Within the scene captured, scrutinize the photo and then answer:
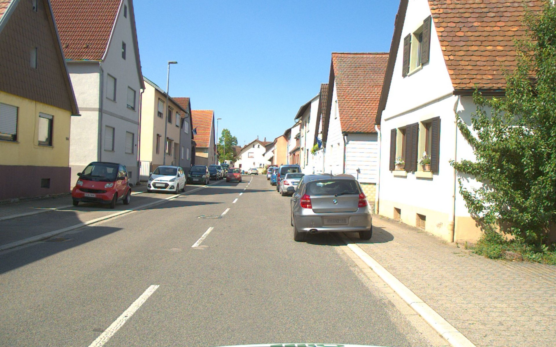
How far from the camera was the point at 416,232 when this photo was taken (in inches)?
452

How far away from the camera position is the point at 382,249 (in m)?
9.10

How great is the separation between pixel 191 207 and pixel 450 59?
11884mm

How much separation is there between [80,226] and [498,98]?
1039 centimetres

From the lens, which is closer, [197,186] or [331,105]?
[331,105]

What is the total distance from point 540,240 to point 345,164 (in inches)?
569

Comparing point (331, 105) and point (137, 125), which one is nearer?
point (331, 105)

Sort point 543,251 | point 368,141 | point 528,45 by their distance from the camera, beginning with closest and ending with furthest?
point 543,251
point 528,45
point 368,141

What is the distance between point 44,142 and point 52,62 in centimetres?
312

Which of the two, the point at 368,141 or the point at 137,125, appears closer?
the point at 368,141

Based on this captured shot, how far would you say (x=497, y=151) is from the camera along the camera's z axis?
9498 mm

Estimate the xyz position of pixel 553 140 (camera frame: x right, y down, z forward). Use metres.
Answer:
(4.82, -0.52, 8.31)

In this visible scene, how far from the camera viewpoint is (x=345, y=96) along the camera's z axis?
24.9 m

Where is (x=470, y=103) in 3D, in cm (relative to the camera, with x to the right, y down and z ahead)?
(401, -137, 998)

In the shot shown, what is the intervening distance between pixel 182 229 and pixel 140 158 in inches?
1052

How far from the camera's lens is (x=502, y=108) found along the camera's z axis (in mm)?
9175

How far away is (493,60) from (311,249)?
18.6ft

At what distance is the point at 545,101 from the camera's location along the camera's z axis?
327 inches

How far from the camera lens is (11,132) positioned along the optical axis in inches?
647

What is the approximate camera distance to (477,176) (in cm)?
992

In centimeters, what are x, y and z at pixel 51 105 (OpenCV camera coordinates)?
(-939, -253, 1904)

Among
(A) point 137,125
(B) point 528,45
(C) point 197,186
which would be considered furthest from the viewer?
(C) point 197,186

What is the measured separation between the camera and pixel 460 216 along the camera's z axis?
32.7 ft
